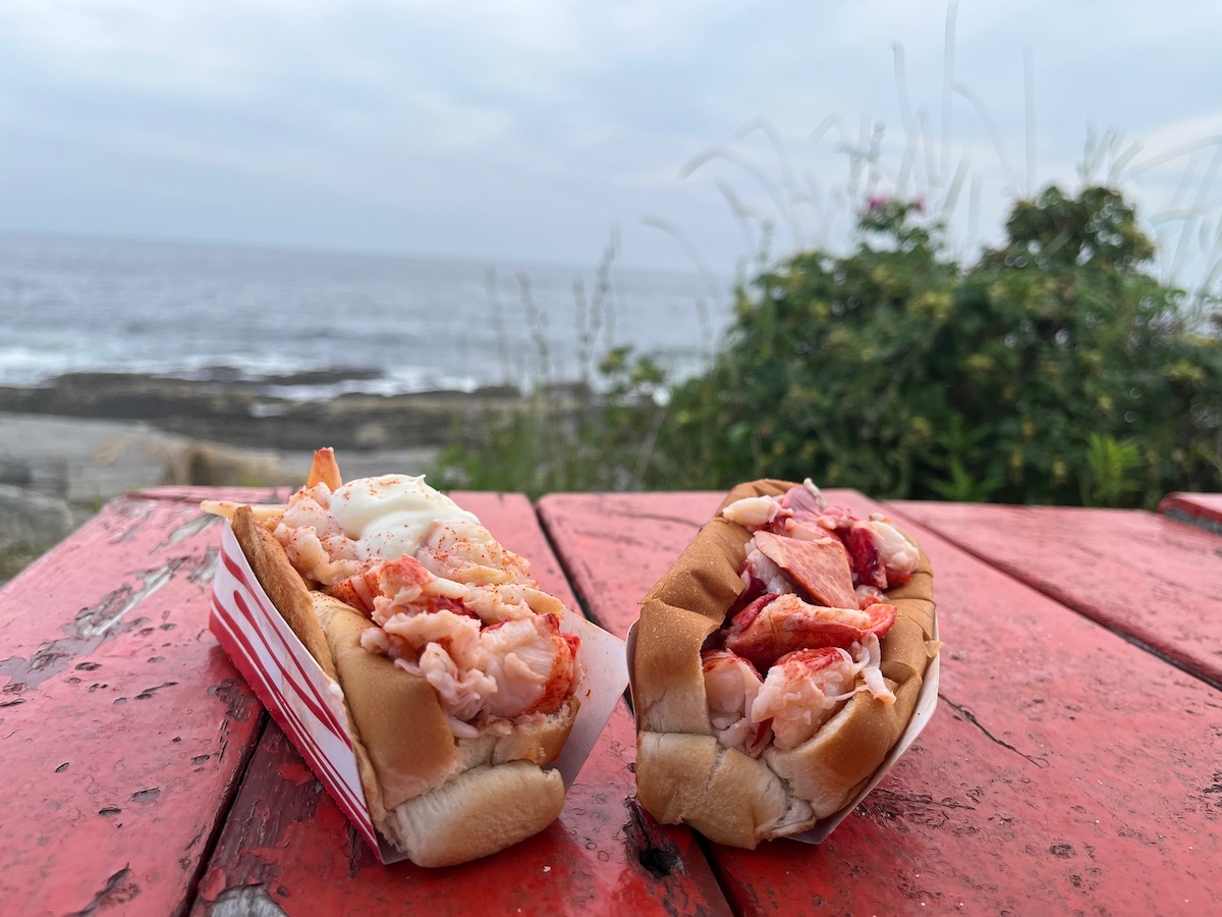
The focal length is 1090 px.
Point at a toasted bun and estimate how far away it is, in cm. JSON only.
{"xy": [688, 725], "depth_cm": 29.6}
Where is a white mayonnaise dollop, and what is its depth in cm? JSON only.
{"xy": [392, 514], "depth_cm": 34.4}
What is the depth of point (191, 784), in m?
0.313
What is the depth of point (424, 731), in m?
0.271
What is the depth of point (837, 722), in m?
0.290
